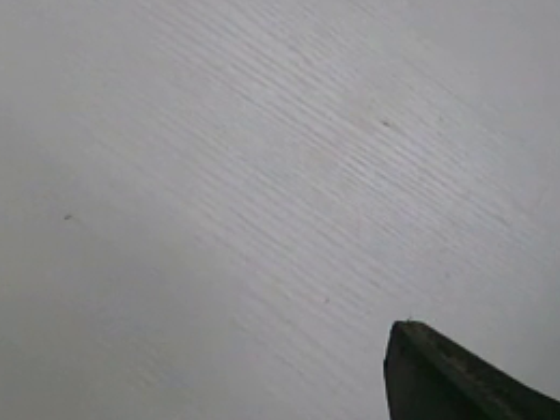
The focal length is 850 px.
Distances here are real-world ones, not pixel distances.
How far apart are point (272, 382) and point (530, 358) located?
0.120m

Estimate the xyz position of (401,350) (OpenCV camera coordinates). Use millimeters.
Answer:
(20, 23, 142)

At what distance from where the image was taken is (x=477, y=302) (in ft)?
1.316

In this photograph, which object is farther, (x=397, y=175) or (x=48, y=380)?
(x=397, y=175)

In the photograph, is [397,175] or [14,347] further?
[397,175]

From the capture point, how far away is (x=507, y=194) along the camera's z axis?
0.406 meters

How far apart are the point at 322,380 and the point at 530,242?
0.116 metres

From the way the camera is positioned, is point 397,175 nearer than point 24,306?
No

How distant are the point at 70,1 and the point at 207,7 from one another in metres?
0.063

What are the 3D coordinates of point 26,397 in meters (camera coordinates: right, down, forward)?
(-0.114, 0.084, 0.367)

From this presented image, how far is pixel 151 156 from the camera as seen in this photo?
0.381 metres

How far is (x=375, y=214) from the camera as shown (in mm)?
396

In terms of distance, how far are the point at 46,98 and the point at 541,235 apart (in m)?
0.236

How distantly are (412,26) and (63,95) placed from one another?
0.535 ft

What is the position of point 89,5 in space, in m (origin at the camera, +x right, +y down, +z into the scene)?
(-0.087, -0.093, 0.380)

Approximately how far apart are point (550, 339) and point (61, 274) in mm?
227

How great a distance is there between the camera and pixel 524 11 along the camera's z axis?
41.1 centimetres

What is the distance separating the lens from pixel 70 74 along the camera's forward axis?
1.237ft

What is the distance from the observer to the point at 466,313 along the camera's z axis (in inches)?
15.75

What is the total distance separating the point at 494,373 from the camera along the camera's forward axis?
118 mm

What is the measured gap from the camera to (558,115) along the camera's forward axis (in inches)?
16.19
